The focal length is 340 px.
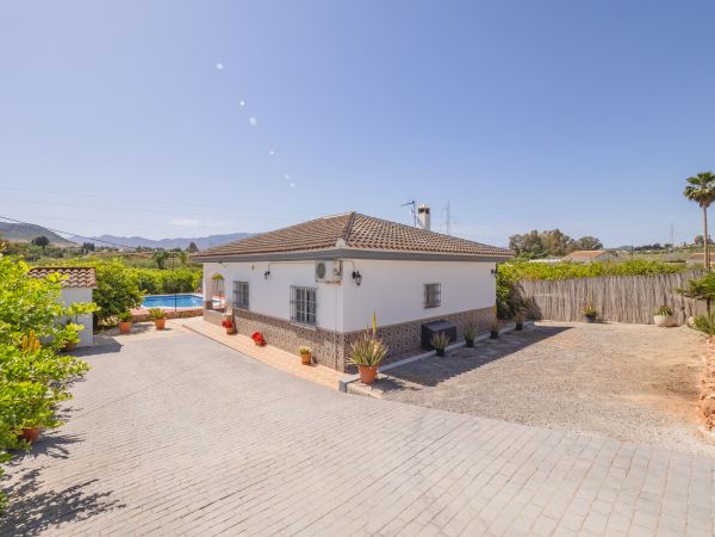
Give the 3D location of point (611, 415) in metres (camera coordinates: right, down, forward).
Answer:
(5.43, 3.15, 7.45)

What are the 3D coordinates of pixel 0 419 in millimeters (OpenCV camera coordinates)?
(-3617, 1529, 3392)

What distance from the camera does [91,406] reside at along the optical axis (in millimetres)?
8386

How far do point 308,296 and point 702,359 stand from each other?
1284 cm

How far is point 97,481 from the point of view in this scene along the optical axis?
5.31 meters

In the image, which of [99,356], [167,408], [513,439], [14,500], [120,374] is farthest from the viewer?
[99,356]

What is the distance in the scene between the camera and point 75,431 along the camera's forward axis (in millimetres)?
7069

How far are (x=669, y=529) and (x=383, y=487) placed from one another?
3.51 meters

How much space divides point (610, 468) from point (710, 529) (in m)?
1.32

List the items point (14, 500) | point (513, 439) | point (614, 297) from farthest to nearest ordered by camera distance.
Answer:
point (614, 297) > point (513, 439) > point (14, 500)

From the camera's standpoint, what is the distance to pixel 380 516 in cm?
453

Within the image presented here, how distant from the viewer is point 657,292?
17.4m

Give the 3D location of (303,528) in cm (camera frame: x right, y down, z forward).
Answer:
(-68, 326, 429)

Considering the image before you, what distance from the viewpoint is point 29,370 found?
3959 millimetres

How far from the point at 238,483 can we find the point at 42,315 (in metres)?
3.64

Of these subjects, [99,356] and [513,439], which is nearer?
[513,439]

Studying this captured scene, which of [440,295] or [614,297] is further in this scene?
[614,297]

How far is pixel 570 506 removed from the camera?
4670mm

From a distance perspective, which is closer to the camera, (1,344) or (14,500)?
(1,344)

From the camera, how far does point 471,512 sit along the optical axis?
459 centimetres

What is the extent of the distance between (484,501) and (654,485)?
101 inches

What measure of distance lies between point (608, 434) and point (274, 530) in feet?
20.5

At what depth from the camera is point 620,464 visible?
221 inches
